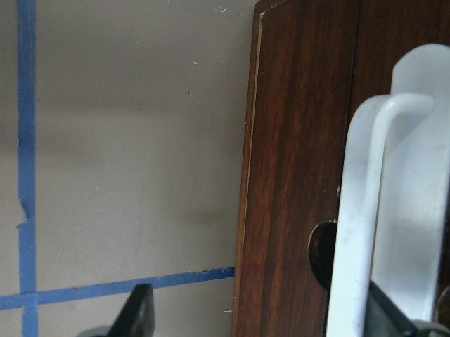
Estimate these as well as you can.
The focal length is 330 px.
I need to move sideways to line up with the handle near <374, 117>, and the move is 4 cm right.
